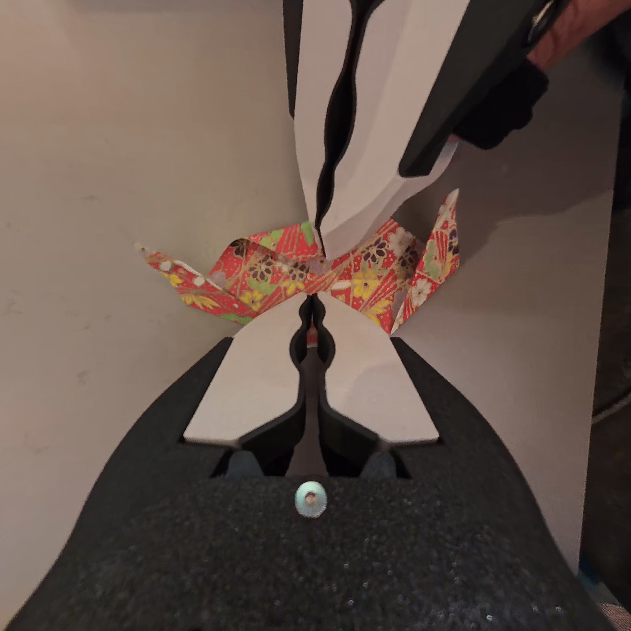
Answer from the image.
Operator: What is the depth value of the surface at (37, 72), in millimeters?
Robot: approximately 154 millimeters
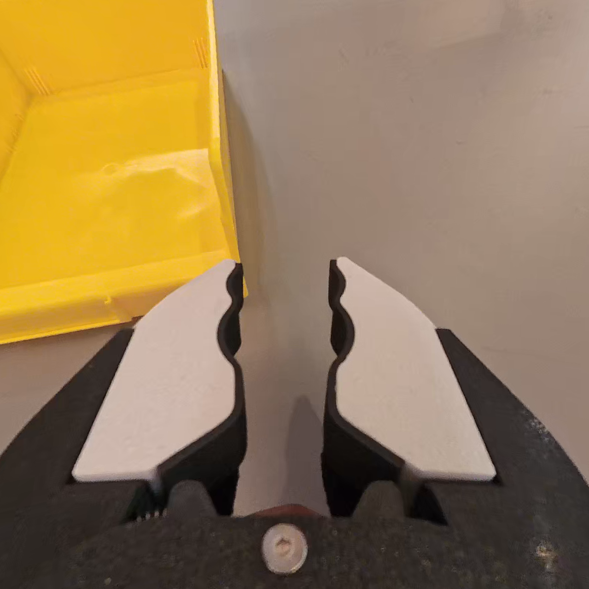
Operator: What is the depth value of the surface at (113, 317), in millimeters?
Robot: approximately 185 millimeters
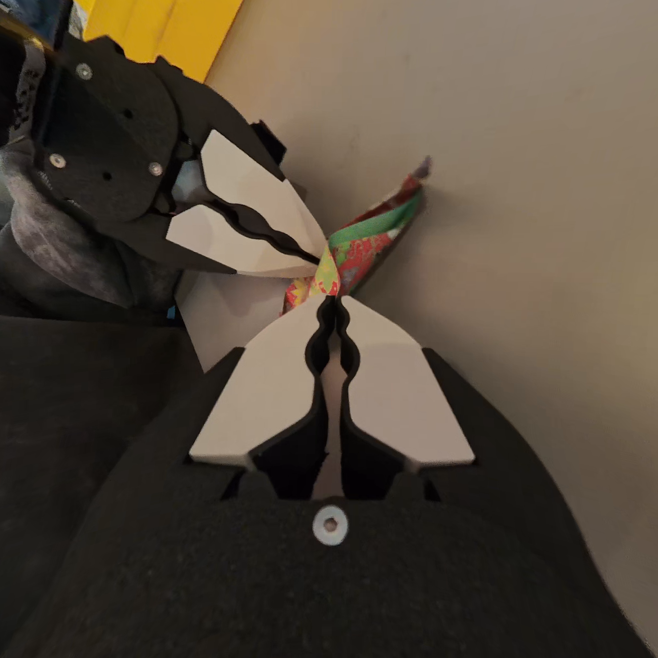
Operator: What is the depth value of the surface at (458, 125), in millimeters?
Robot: approximately 151 millimeters
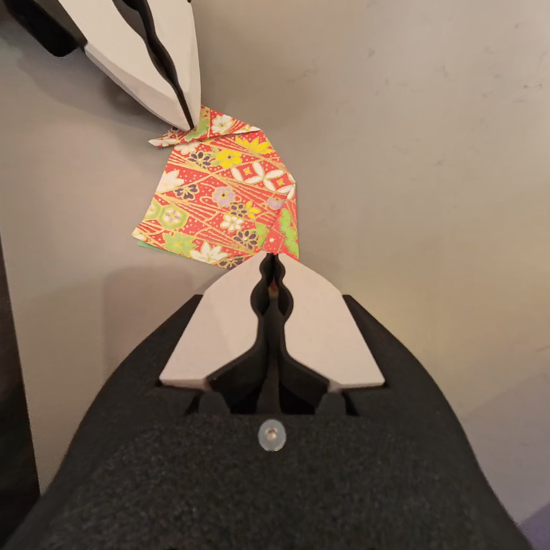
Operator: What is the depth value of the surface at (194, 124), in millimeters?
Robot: approximately 152 millimeters
